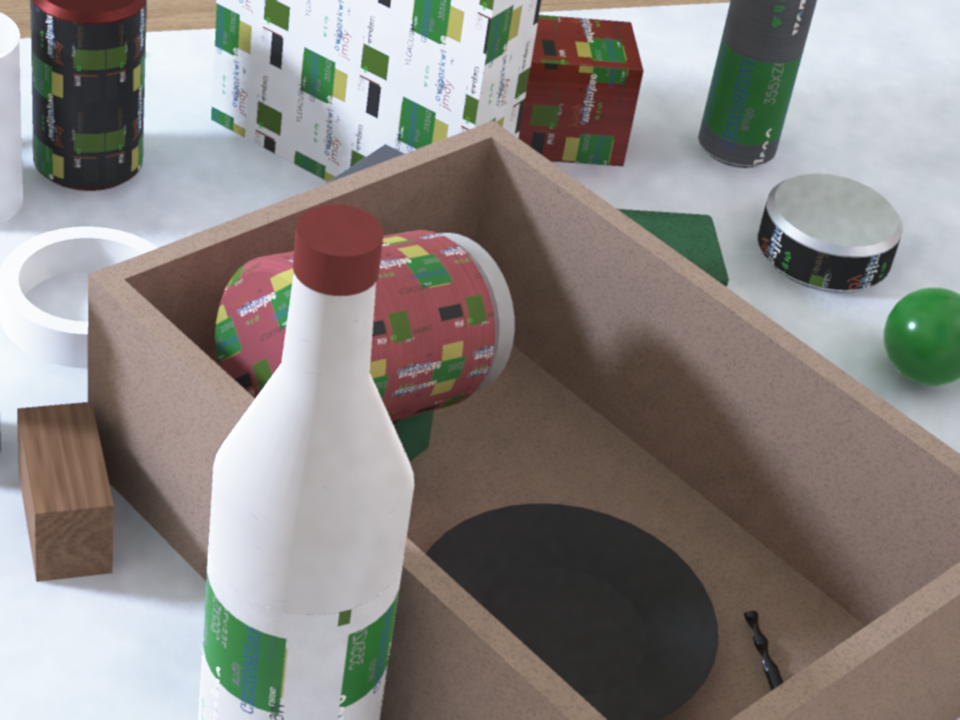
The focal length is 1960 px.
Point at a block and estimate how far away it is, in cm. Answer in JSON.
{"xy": [65, 491], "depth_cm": 91.6}
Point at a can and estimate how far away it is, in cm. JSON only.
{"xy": [88, 90], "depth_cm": 112.9}
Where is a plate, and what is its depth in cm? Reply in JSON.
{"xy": [590, 602], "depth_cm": 95.9}
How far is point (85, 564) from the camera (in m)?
0.933
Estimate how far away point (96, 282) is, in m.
0.920
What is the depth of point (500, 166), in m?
1.064
